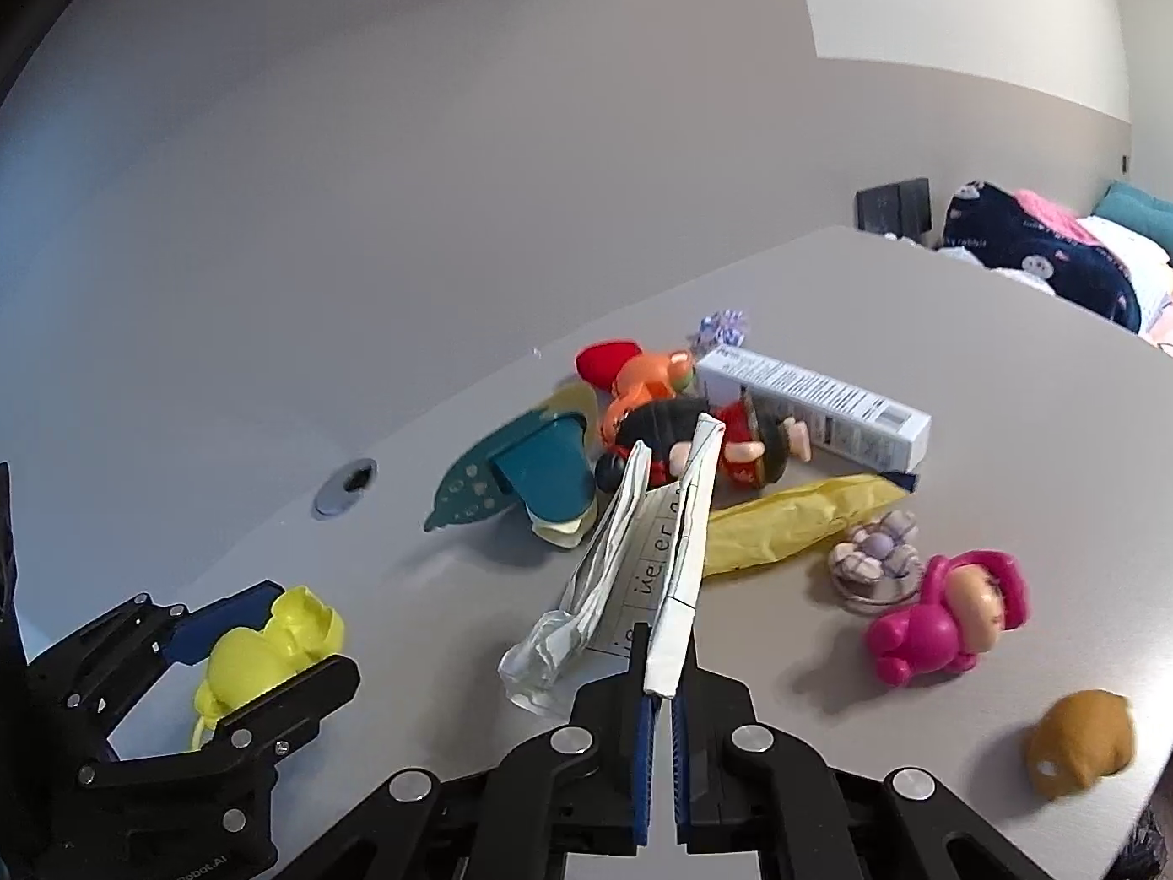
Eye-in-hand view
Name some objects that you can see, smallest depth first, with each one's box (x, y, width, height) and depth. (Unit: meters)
pink toy figure: [865, 550, 164, 136]; 0.157 m
yellow plastic wrapper: [704, 473, 203, 104]; 0.217 m
white box: [696, 346, 235, 126]; 0.236 m
teal toy: [424, 382, 174, 166]; 0.239 m
orange toy figure: [576, 341, 119, 105]; 0.310 m

